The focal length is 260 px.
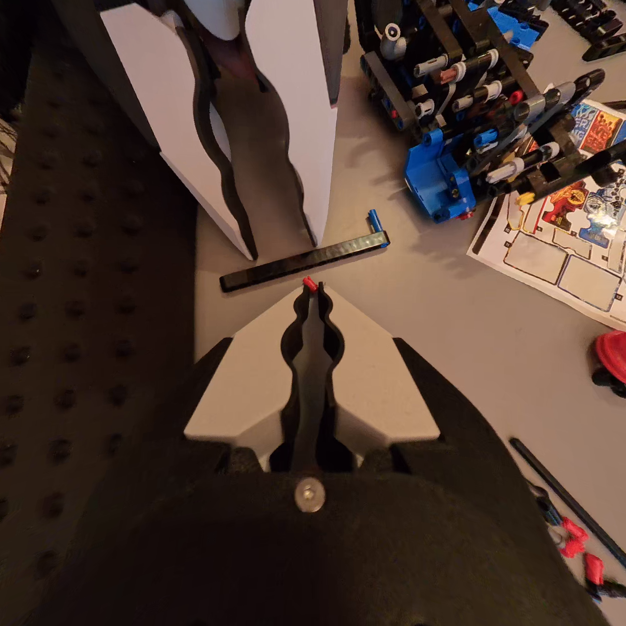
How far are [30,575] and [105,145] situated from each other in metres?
0.206

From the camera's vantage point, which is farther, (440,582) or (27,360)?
(27,360)

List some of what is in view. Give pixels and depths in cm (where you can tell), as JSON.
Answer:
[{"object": "small red pin", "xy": [309, 284]}, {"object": "printed sticker sheet", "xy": [558, 264], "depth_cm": 16.0}, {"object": "short blue pin", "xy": [374, 220], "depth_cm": 16.1}]

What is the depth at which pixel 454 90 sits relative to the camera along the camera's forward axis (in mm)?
137

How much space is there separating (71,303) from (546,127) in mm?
247

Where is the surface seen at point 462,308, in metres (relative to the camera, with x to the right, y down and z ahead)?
(0.088, -0.002, 0.155)

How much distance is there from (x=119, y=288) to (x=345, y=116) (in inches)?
7.12

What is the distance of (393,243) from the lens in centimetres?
16.3

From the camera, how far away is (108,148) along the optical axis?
0.492 ft

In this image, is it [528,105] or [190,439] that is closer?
[190,439]

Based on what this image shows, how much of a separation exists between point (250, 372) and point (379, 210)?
136 millimetres

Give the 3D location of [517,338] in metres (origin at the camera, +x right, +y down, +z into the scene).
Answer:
(0.118, 0.015, 0.151)

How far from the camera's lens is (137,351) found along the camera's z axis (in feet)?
0.417

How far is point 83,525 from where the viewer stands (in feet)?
0.159

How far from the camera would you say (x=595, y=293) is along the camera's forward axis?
15.7 centimetres

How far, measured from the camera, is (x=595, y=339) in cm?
15.2

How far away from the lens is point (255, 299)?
15.4cm

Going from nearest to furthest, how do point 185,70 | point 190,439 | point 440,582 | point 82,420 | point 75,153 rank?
point 440,582 < point 190,439 < point 185,70 < point 82,420 < point 75,153
